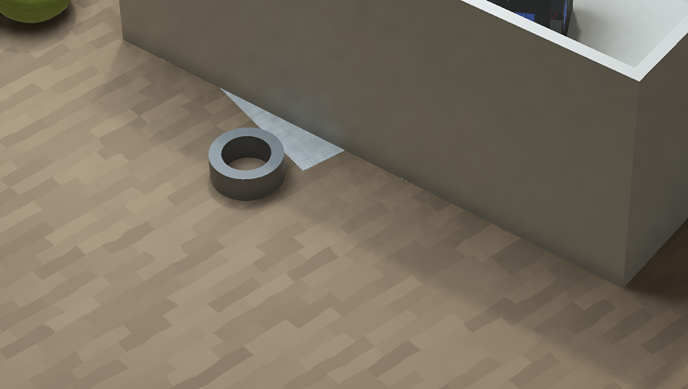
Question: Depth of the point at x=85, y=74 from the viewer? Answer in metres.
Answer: 1.77

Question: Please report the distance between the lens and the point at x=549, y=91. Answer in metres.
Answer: 1.56

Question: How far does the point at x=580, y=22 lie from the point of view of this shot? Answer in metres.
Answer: 1.80

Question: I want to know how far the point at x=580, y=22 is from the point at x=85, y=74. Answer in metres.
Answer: 0.34

